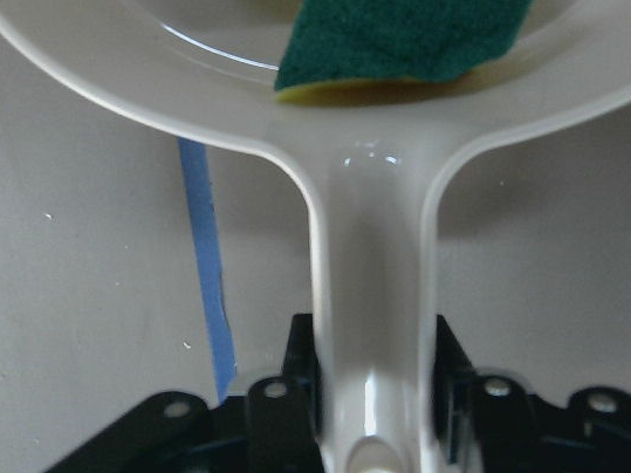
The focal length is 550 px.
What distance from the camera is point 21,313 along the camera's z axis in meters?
0.24

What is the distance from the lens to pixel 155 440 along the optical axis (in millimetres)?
94

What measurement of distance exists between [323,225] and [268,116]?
3.8cm

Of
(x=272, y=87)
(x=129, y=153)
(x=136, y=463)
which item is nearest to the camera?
(x=136, y=463)

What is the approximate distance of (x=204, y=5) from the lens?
17.8 centimetres

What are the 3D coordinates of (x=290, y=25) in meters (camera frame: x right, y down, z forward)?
(-0.008, -0.070, 0.181)

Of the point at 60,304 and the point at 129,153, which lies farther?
the point at 60,304

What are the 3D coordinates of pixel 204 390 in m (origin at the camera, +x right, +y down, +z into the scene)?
(-0.048, 0.066, 0.239)

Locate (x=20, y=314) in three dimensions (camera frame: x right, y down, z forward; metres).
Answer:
(-0.125, 0.033, 0.236)

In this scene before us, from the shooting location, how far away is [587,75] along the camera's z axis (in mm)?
141

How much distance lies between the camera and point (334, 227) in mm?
140

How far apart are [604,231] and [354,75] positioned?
0.384 feet

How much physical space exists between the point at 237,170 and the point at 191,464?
0.419ft

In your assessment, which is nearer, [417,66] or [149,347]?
[417,66]

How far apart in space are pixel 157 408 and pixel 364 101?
0.10 metres

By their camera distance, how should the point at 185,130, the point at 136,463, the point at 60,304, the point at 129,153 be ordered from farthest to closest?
1. the point at 60,304
2. the point at 129,153
3. the point at 185,130
4. the point at 136,463

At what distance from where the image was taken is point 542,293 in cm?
21.2

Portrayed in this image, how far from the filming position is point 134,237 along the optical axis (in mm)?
220

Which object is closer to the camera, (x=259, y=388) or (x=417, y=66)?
(x=259, y=388)

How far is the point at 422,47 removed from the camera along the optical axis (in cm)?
15.3

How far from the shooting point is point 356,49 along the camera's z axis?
0.503ft

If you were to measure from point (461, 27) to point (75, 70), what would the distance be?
10.4 centimetres

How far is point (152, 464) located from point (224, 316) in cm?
13.5
